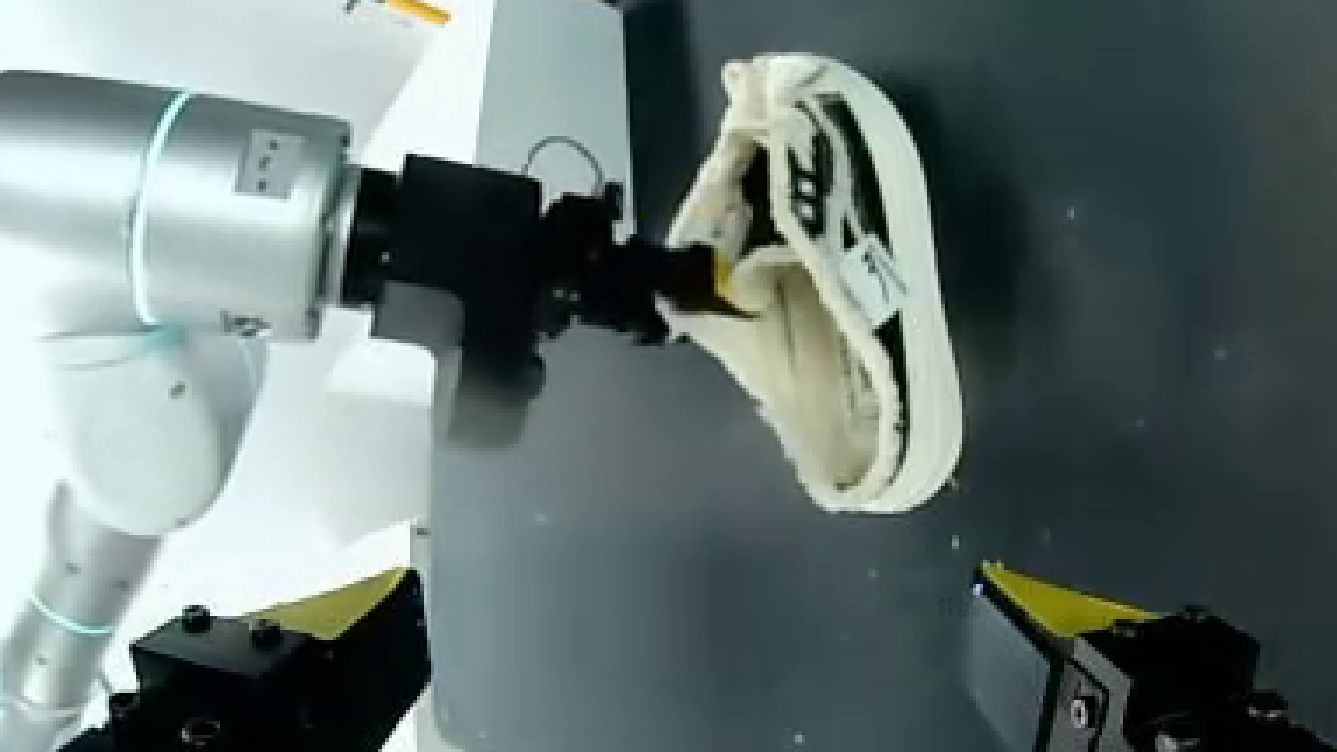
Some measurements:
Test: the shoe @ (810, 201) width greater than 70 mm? Yes.
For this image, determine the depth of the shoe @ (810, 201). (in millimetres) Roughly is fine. 327
